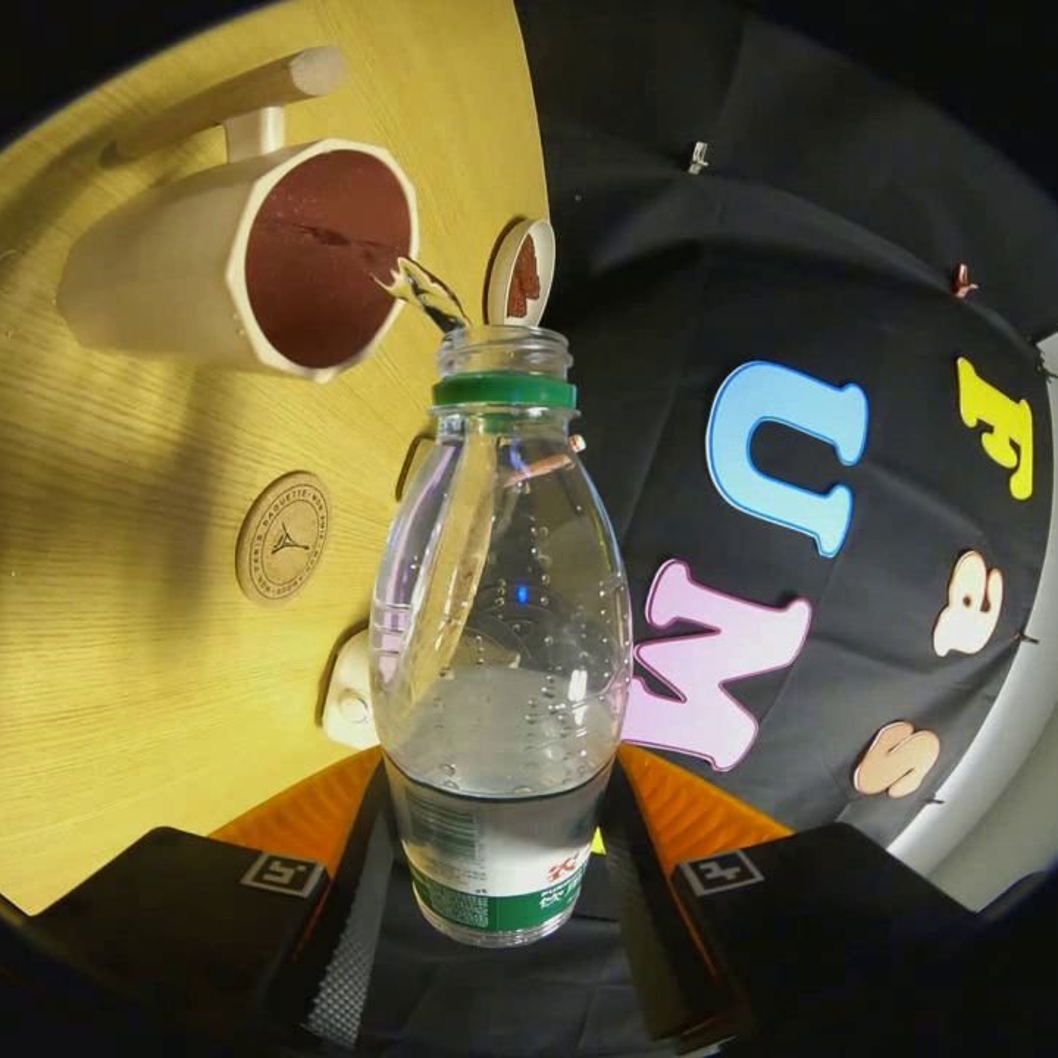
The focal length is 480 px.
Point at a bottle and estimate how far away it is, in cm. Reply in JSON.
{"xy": [501, 589], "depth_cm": 9.0}
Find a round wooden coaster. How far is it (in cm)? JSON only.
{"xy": [287, 523], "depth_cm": 28.4}
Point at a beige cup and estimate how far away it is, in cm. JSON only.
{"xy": [207, 281], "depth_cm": 6.5}
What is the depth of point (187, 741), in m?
0.221
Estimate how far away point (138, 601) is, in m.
0.174
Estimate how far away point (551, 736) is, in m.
0.091
